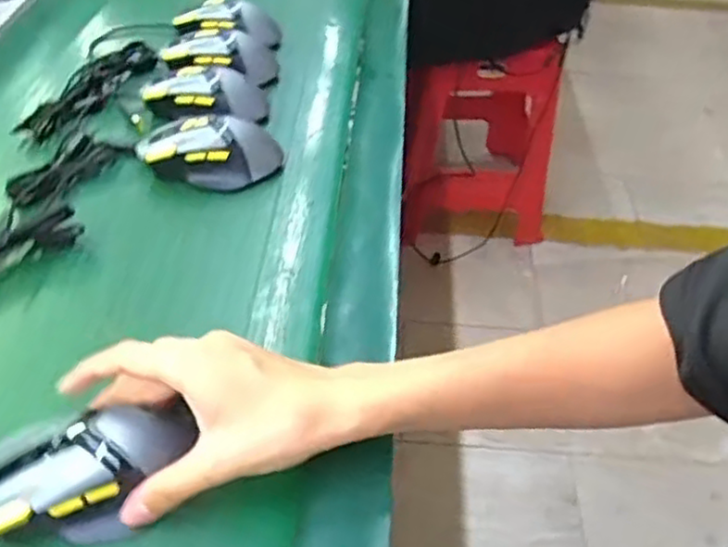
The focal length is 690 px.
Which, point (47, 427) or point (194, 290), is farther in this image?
point (194, 290)

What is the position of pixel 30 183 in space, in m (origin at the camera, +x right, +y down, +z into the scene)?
(-0.279, -0.075, 0.579)

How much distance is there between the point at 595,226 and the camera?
173.0cm

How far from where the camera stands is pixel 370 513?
0.38 meters

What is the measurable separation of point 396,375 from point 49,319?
0.890ft

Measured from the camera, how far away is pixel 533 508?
115.4 centimetres

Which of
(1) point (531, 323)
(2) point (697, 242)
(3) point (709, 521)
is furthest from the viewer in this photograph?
(2) point (697, 242)

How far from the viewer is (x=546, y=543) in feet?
3.70

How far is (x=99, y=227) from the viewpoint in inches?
21.81

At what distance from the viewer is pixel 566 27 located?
1.32 metres

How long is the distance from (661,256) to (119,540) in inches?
58.57

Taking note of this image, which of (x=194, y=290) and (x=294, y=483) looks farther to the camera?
(x=194, y=290)

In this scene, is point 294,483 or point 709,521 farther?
point 709,521

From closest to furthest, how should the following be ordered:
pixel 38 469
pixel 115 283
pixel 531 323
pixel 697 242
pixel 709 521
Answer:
pixel 38 469 → pixel 115 283 → pixel 709 521 → pixel 531 323 → pixel 697 242

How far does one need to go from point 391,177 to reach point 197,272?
185 mm

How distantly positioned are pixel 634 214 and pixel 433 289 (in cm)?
60.0

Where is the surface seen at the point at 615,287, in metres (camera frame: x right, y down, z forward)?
(0.559, 0.032, 1.539)

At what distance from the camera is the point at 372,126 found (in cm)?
67.9

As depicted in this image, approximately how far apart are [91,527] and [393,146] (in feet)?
1.36

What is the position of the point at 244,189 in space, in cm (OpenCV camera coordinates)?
(-10.1, -7.1, 58.9)

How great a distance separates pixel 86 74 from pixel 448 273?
95.7cm

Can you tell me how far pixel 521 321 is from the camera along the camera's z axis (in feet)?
4.77

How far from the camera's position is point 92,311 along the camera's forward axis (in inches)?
19.99
